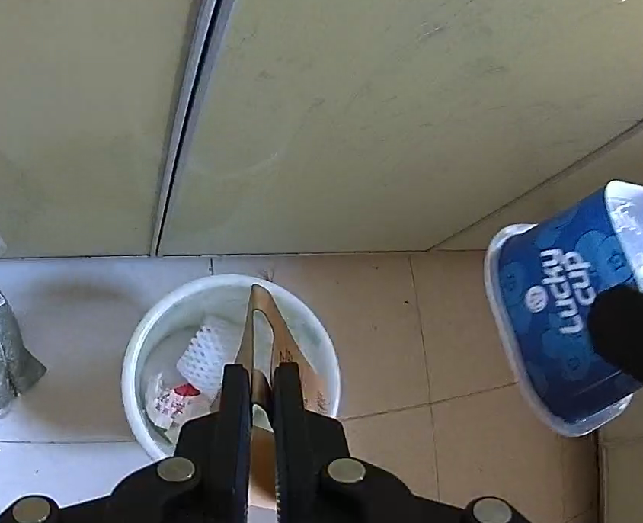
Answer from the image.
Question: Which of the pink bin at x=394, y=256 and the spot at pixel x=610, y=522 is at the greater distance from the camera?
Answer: no pink bin in view

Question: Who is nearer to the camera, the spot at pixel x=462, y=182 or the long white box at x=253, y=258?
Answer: long white box not found

Question: Give a pixel on the tiled floor, and its distance along the optical axis in metres.
Answer: x=416, y=304, 0.591 m

